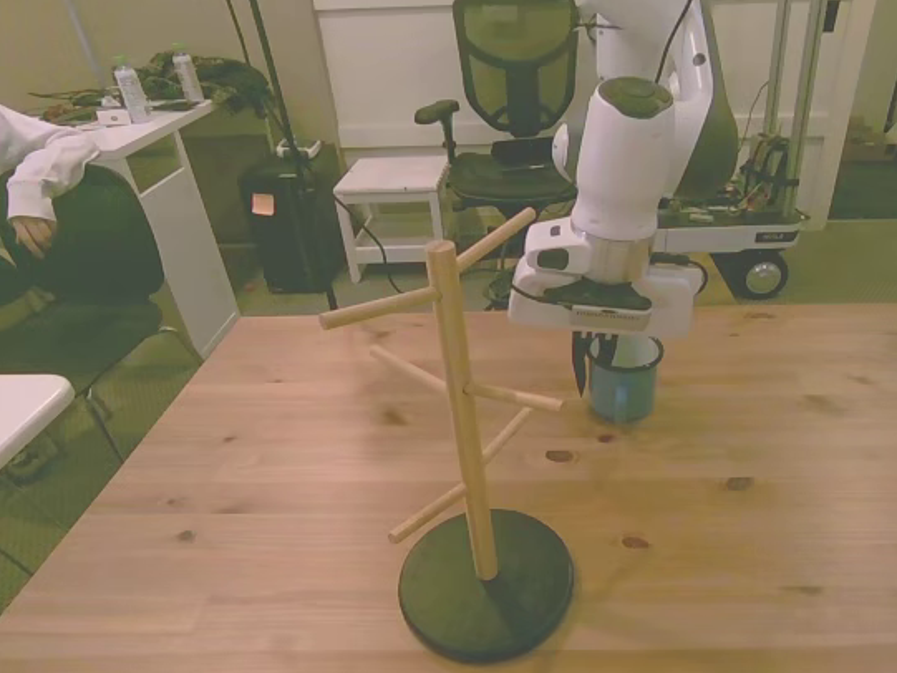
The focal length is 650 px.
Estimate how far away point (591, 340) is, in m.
0.733
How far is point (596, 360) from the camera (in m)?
0.749
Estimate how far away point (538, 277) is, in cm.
67.6
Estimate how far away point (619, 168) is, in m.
0.583
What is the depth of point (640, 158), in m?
0.578
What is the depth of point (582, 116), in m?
0.645
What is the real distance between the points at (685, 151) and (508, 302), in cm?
23.7
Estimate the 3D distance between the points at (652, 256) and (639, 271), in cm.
3.1
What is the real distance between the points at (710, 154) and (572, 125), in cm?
14.2
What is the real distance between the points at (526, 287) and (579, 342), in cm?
9.6
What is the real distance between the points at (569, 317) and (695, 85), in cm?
28.1
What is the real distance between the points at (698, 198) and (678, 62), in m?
0.166
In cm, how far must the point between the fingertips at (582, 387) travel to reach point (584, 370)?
3.5
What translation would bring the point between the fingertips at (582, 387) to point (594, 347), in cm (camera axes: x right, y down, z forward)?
0.9, -4.7, -4.8
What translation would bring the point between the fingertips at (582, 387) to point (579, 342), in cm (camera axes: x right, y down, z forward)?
-0.8, -5.3, -5.1
